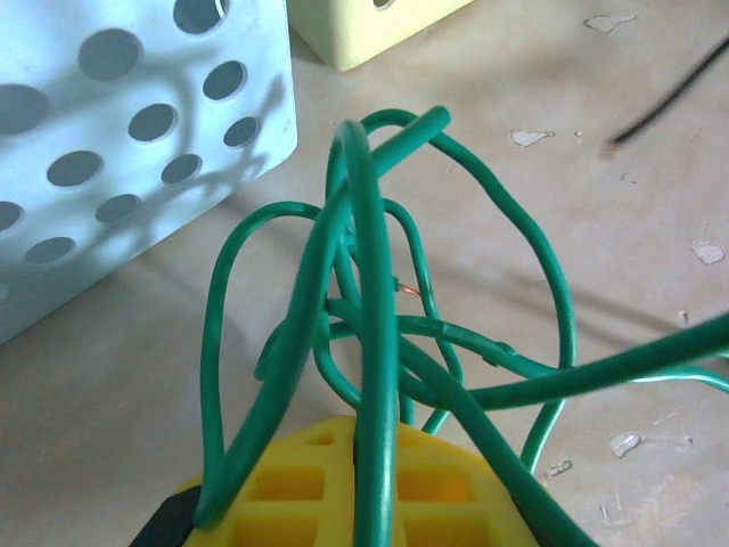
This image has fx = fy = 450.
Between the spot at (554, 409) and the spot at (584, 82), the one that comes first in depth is the spot at (554, 409).
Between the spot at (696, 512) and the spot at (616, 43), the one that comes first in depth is the spot at (696, 512).
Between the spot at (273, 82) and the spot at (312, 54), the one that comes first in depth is the spot at (273, 82).
